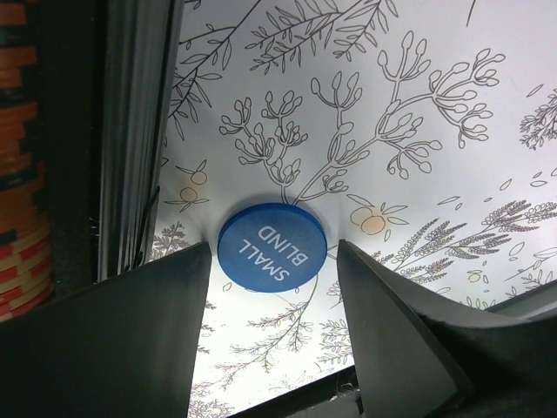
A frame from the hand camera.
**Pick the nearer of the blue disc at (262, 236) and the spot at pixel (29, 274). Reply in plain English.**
The spot at pixel (29, 274) is nearer.

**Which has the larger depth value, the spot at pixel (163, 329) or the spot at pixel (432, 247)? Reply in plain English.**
The spot at pixel (432, 247) is farther.

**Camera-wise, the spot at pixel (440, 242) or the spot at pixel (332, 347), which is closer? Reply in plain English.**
It's the spot at pixel (440, 242).

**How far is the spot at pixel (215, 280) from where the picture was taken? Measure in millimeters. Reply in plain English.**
It's roughly 163 millimeters from the lens.

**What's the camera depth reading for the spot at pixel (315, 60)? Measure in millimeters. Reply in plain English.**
About 112 millimeters.

